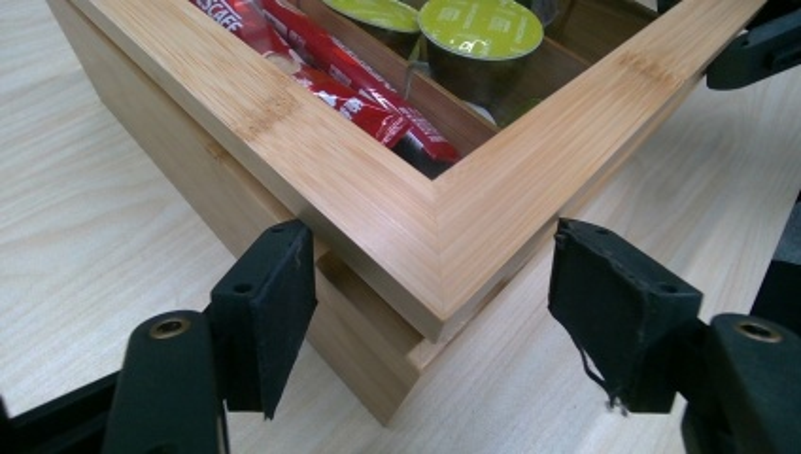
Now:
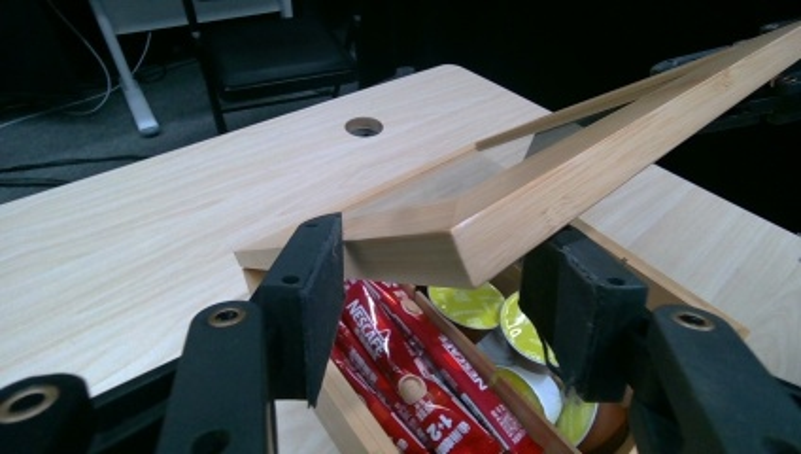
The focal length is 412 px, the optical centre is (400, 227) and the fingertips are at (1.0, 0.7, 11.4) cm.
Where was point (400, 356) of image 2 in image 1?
[263, 37]
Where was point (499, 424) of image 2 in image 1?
[411, 119]
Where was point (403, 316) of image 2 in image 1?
[276, 9]
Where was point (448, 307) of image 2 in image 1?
[344, 5]
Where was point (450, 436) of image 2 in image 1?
[343, 105]
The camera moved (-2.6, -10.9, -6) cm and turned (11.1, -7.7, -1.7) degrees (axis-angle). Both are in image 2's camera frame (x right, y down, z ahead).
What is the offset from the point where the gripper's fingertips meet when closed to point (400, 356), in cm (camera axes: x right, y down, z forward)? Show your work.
Same point in image 1: (263, 37)
Lens distortion: small
Without the rotation = (263, 37) rotated by (-11.1, 7.7, 1.7) degrees = (333, 129)
Shift in y = 129 - 356 = -227 px
Pixels from centre = 129 - 227 = -98 px
Depth = (focal length × move down - pixels from centre × move ahead) / shift = (412 × (-10.9) - (-98) × (-6)) / (-227) = (-4490.8 - 588) / (-227) = -5078.8 / (-227) = 22.4 cm
Right of the camera = (x - centre x) × depth / focal length = (400 - 400) × 22.4 / 412 = 0.0 cm
Down from the camera = (y - centre y) × depth / focal length = (356 - 227) × 22.4 / 412 = 7.0 cm
Offset = (right, down, depth) - fingertips = (0.0, 7.0, 22.4) - (1.0, 0.7, 11.4) = (-1.0, 6.3, 11.0) cm
Would the fingertips close on that exact spot? no
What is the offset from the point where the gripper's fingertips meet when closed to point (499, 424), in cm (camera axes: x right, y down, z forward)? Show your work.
Same point in image 1: (411, 119)
Lens distortion: small
Without the rotation = (411, 119) rotated by (-11.1, 7.7, 1.7) degrees = (468, 202)
Shift in y = 202 - 424 = -222 px
Pixels from centre = 202 - 227 = -25 px
Depth = (focal length × move down - pixels from centre × move ahead) / shift = (412 × (-10.9) - (-25) × (-6)) / (-222) = (-4490.8 - 150) / (-222) = -4640.8 / (-222) = 20.9 cm
Right of the camera = (x - centre x) × depth / focal length = (499 - 400) × 20.9 / 412 = 5.0 cm
Down from the camera = (y - centre y) × depth / focal length = (424 - 227) × 20.9 / 412 = 10.0 cm
Offset = (right, down, depth) - fingertips = (5.0, 10.0, 20.9) - (1.0, 0.7, 11.4) = (4.0, 9.3, 9.5) cm
Would the fingertips close on that exact spot? no
